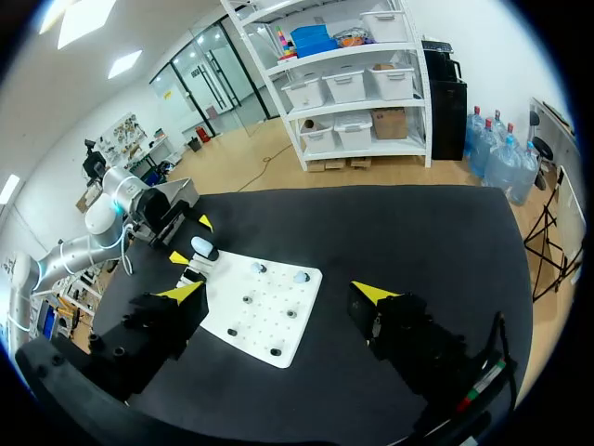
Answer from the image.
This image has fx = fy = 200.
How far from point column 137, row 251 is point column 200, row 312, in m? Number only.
0.70
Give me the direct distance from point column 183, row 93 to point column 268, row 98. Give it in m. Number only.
2.01
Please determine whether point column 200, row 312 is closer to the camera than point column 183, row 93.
Yes
